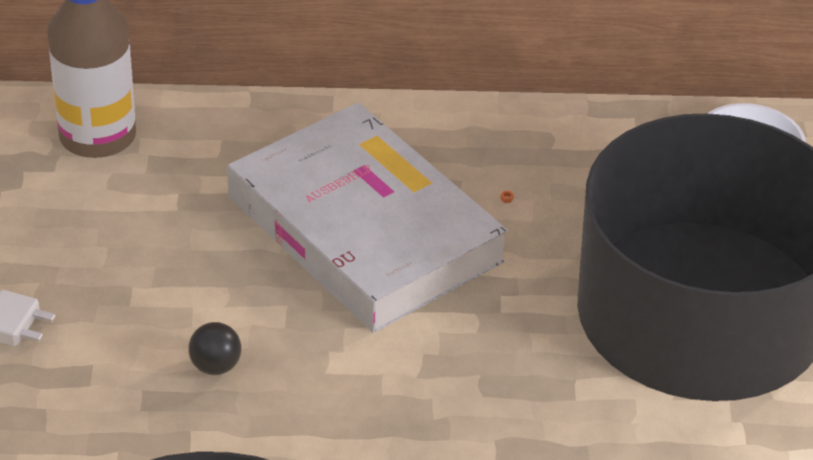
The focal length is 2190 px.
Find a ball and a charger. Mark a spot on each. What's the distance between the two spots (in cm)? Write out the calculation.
Ball: pixel (215, 348), depth ≈ 161.1 cm
Charger: pixel (20, 317), depth ≈ 165.7 cm
Gap across the image ≈ 15.3 cm
Depth gap = 165.7 − 161.1 = 4.6 cm
Distance = √(gap across the image² + depth gap²) = √(15.3² + 4.6²) = 16.0 cm
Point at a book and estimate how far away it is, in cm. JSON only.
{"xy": [366, 216], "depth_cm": 172.0}
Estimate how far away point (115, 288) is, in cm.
170.2
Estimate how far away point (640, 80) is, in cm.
226.0
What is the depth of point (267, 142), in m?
1.83
